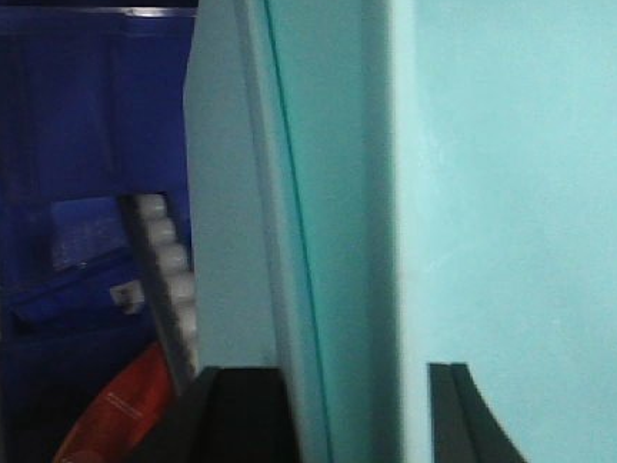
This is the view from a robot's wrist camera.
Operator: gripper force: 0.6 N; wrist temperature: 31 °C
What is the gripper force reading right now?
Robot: 0.6 N
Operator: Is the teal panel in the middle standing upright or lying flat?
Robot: Upright
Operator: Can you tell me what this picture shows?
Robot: A close-up of upright pale teal panels between dark gripper fingers, with dark blue surfaces, a row of whitish rounded things and a red-orange object at the left.
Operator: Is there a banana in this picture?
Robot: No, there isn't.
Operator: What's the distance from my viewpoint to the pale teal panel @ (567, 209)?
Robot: 223 millimeters
